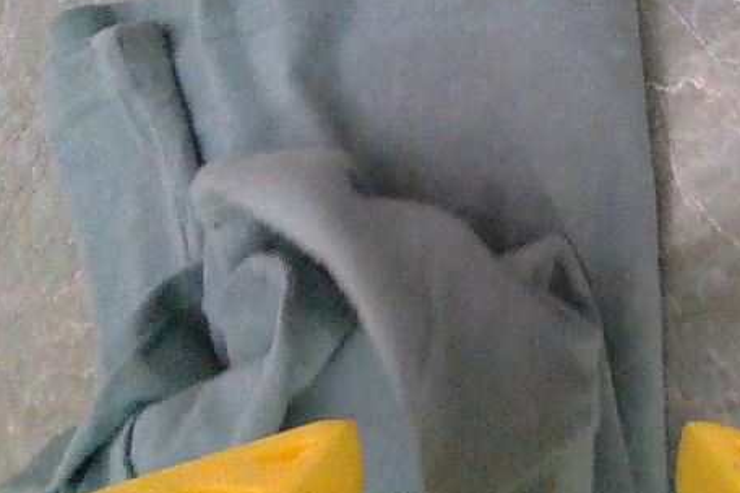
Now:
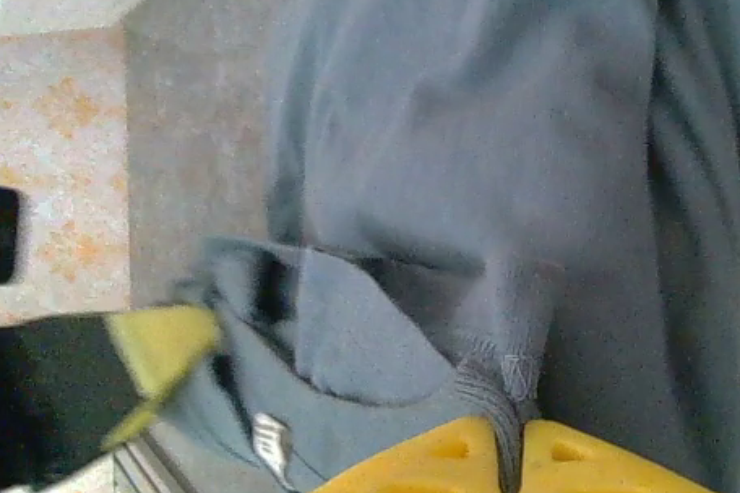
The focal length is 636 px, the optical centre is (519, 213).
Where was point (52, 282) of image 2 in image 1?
out of view
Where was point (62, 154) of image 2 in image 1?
out of view
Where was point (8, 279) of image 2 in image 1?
out of view
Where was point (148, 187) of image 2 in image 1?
out of view
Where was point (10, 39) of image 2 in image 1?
out of view
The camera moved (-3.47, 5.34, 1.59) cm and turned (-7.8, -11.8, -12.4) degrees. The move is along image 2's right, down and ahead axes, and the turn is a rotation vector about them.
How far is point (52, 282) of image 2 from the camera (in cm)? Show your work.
Same point in image 1: out of view, so can't triangulate
Depth by eye ≈ 62.0 cm
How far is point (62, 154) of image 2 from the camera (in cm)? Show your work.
Same point in image 1: out of view, so can't triangulate
Depth by eye ≈ 61.5 cm
